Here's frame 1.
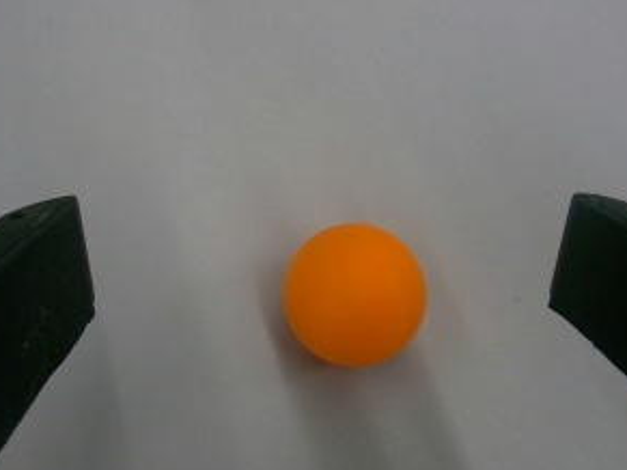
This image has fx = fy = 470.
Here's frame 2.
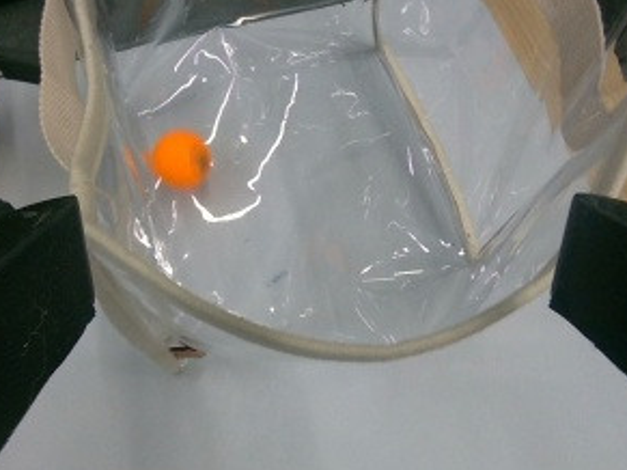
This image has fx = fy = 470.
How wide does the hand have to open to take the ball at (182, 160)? 44 mm
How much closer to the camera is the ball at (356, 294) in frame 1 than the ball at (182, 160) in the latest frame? 223 mm
